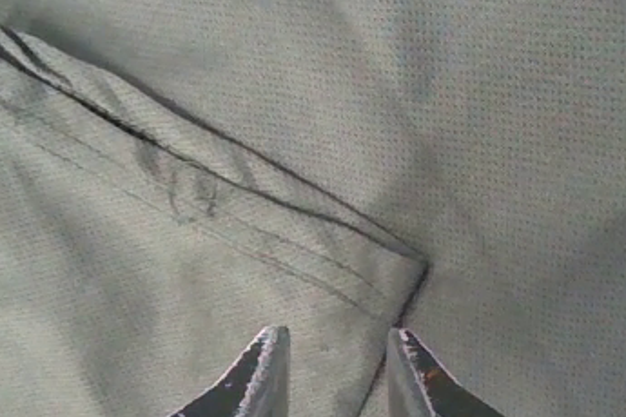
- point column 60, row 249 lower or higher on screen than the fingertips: higher
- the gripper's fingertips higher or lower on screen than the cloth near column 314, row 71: lower
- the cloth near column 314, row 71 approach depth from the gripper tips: 6 centimetres
